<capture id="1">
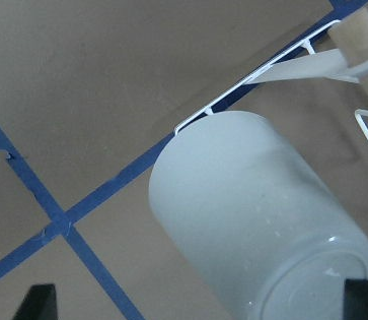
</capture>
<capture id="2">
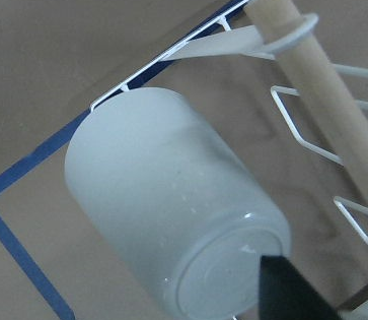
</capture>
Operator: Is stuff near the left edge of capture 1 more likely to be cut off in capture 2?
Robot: yes
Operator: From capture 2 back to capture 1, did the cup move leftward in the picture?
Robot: no
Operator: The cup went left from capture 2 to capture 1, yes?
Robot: no
